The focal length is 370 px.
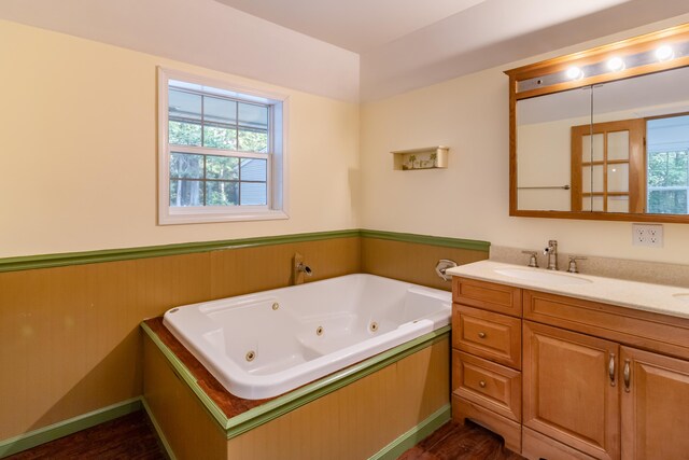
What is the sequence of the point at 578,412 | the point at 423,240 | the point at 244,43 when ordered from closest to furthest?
the point at 578,412 < the point at 244,43 < the point at 423,240

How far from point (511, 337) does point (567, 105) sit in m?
1.31

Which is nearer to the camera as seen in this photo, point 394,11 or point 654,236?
point 654,236

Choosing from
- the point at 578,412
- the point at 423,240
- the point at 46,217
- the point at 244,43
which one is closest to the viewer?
the point at 578,412

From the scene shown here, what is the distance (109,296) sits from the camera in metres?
2.10

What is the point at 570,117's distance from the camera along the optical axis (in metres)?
2.05

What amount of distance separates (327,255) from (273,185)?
747mm

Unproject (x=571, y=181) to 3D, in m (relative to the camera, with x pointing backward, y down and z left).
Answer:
(-2.06, -0.27, -1.26)

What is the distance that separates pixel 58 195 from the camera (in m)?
1.94

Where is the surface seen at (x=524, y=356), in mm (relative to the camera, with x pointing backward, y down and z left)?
(-1807, 616, -882)

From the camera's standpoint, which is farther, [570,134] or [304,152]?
[304,152]

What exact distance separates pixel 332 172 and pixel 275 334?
4.71 ft

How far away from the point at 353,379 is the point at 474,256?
1.38 m

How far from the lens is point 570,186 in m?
2.06

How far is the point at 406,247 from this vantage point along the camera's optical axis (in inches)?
119

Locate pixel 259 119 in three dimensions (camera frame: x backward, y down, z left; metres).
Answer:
(-2.88, -0.86, 0.66)

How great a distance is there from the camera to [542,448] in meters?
1.75

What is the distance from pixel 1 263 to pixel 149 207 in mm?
718

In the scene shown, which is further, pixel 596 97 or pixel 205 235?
pixel 205 235

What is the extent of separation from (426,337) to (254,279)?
133cm

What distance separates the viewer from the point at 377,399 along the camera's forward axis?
1708 mm

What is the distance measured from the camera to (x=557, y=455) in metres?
1.70

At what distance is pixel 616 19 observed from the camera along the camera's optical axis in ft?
6.11
